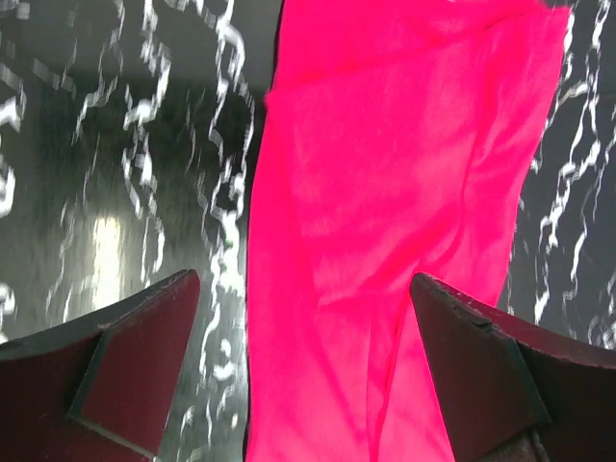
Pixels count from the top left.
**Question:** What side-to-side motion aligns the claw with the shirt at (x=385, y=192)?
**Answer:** 2.5 inches to the right

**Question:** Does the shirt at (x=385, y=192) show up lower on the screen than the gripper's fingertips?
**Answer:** No

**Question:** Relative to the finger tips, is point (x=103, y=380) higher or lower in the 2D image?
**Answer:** Lower

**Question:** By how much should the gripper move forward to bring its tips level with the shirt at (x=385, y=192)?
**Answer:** Approx. 5.6 inches

